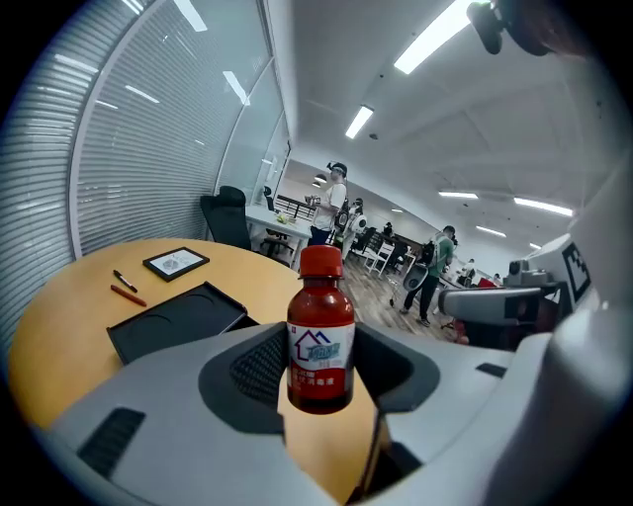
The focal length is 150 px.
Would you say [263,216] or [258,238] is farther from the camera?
[258,238]

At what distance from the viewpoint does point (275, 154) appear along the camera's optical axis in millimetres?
2336

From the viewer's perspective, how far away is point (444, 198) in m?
4.081

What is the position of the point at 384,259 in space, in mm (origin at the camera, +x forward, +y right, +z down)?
(3487, 1631, 169)

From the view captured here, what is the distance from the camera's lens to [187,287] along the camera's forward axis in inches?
13.95

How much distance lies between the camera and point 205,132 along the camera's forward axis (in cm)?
67.1

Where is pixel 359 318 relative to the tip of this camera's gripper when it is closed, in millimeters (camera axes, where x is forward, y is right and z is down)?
(1616, 508, 768)

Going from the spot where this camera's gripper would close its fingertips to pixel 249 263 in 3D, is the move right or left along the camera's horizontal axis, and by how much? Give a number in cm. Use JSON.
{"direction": "left", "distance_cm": 31.6}

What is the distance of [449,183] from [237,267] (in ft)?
19.082

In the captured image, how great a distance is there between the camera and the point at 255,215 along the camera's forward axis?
1576mm

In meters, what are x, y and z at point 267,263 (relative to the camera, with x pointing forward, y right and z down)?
(0.705, -0.244, 0.053)

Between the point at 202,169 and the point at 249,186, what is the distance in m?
1.043

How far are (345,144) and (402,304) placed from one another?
13.273 feet

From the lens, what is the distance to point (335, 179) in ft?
5.917

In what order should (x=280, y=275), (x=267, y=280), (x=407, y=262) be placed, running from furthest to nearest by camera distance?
(x=407, y=262) → (x=280, y=275) → (x=267, y=280)

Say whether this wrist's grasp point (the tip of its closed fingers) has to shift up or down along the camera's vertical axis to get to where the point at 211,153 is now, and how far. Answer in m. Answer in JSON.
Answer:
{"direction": "up", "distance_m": 0.777}

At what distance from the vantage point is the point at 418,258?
6.678 feet

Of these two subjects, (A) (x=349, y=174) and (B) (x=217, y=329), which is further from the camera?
(A) (x=349, y=174)

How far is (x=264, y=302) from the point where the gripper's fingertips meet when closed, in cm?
39.4

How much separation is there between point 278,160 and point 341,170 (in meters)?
1.617

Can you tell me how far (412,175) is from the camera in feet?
12.462

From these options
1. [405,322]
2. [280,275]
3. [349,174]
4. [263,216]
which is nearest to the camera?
[280,275]

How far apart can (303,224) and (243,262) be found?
1.476 meters

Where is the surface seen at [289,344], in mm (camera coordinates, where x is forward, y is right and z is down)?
(83, -18, 57)

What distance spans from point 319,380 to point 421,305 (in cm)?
269.6

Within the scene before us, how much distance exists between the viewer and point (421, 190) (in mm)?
3995

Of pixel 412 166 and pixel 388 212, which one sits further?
pixel 388 212
